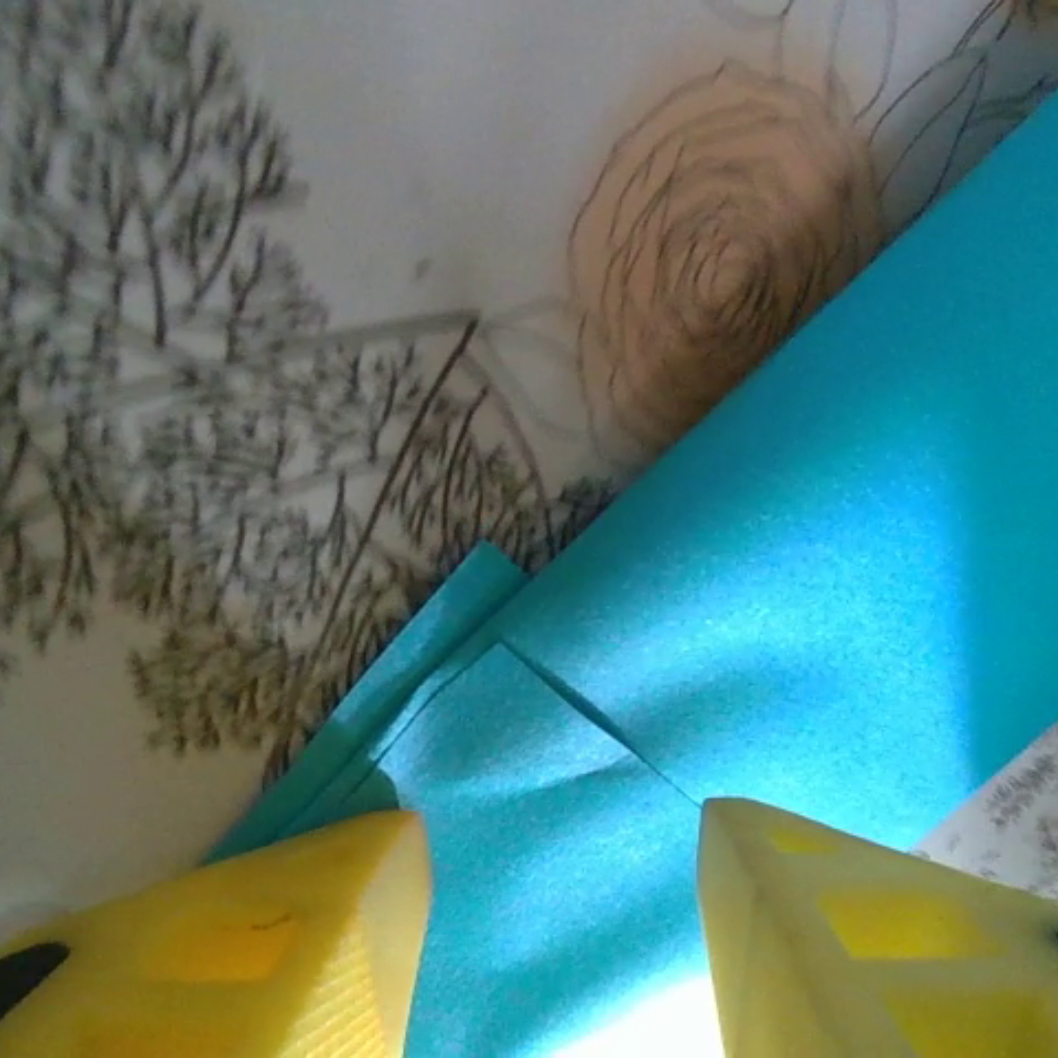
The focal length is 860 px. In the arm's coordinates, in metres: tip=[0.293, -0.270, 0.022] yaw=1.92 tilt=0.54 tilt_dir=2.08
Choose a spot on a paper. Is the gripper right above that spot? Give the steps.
Paper: at (887, 510)
Where the gripper would land: (535, 819)
Offset right in the picture ≈ 0.047 m
Offset up in the picture ≈ 0.030 m
Picture right, in the arm's axes = (cos(yaw), sin(yaw)) = (cos(1.92), sin(1.92)) = (-0.342, 0.940)
Picture up, in the arm's axes = (-sin(yaw), cos(yaw)) = (-0.940, -0.342)
Move = offset right × picture right + offset up × picture up = 0.047 × (-0.342, 0.940) + 0.030 × (-0.940, -0.342) = (-0.044, 0.034) m
Target = tip + move = (0.293, -0.270) + (-0.044, 0.034) = (0.249, -0.236) m
Length of the move = √((-0.044)² + 0.034²) = 0.056 m
Lined up (within 0.02 m)? 0.056 ≥ 0.02, so no
